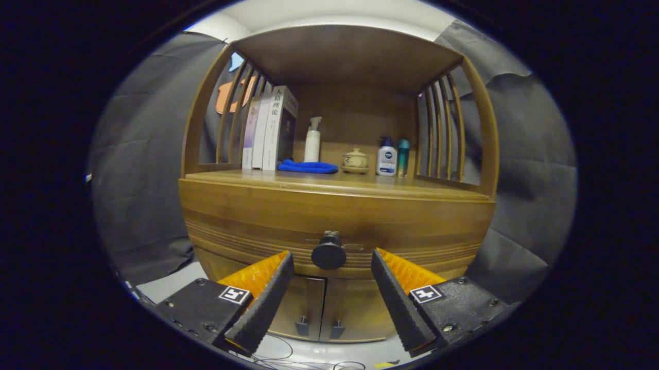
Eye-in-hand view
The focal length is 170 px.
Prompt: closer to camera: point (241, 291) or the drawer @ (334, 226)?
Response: Point (241, 291).

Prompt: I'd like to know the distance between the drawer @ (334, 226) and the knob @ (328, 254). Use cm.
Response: About 4.5 centimeters.

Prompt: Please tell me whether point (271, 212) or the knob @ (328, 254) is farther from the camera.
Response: Point (271, 212).

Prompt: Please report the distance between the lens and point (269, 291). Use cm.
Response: About 7.7 centimeters.

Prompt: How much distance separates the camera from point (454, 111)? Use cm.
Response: About 27.5 centimeters.

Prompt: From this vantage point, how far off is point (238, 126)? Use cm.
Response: About 35.2 centimeters.

